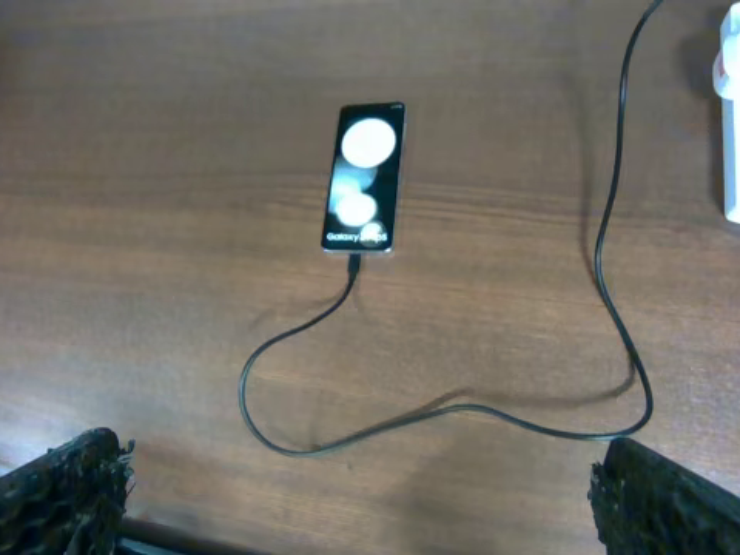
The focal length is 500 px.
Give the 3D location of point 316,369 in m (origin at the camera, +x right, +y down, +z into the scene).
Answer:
(-0.048, 0.083, 0.455)

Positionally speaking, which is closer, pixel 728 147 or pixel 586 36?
pixel 728 147

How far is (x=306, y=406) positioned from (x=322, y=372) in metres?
0.033

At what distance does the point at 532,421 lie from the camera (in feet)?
1.314

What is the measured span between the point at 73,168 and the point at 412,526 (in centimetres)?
56.0

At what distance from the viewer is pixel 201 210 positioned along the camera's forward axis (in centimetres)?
54.1

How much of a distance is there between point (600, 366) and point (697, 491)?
1.187ft

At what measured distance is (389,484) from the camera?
0.410m

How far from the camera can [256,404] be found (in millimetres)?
457

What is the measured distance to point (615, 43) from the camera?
0.493 meters

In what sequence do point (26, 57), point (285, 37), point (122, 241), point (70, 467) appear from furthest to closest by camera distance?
point (26, 57)
point (285, 37)
point (122, 241)
point (70, 467)

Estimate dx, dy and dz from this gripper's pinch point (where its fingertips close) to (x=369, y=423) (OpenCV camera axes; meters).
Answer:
(0.000, 0.090, 0.334)

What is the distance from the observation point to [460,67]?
52.6 cm

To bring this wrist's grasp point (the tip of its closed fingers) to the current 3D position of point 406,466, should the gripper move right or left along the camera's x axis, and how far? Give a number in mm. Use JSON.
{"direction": "right", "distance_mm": 31}

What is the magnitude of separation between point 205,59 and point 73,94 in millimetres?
194

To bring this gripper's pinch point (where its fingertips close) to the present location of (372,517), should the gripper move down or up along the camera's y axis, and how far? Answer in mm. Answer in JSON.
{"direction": "down", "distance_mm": 160}

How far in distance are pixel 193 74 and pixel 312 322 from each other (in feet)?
1.199

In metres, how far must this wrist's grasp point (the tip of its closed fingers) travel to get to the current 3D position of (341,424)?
0.353

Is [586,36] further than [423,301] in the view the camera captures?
Yes

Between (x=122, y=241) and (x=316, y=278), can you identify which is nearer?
(x=316, y=278)

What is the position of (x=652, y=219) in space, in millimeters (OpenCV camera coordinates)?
(243, -50, 429)

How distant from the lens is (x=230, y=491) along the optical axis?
437mm

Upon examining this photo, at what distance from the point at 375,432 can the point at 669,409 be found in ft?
0.756

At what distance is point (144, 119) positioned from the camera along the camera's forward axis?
60.8 cm

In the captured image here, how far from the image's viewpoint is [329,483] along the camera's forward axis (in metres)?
0.421

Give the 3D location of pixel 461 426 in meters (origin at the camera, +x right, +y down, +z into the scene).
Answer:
(0.075, 0.122, 0.412)

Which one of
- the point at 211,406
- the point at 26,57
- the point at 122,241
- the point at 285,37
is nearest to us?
the point at 211,406
